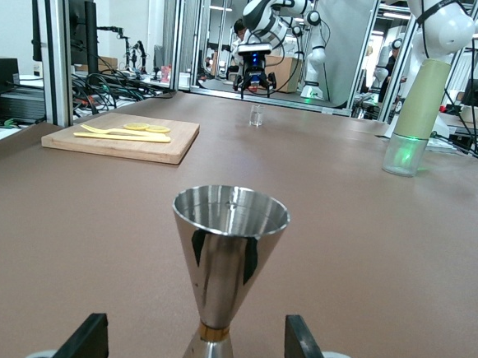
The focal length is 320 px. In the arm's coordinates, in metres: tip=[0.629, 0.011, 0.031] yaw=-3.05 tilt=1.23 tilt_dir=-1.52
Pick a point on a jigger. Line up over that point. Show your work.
Jigger: pixel (228, 271)
Where the gripper would land: (197, 321)
Gap right in the image ≈ 0.009 m
Gap up in the image ≈ -0.026 m (as if seen from straight overhead; perspective puts the point's pixel above the landing spot)
Image right, in the arm's axes = (cos(yaw), sin(yaw)) = (cos(-3.05), sin(-3.05)) = (-0.996, -0.091)
Image up, in the arm's axes = (-sin(yaw), cos(yaw)) = (0.091, -0.996)
Move = gap right * image right + gap up * image up = 0.009 * (-0.996, -0.091) + (-0.026) * (0.091, -0.996) = (-0.011, 0.025) m
Goal = tip + move = (0.629, 0.011) + (-0.011, 0.025) = (0.618, 0.036) m
Distance to move = sqrt((-0.011)^2 + 0.025^2) = 0.027 m
Already lined up (within 0.02 m)? 0.027 >= 0.02, so no
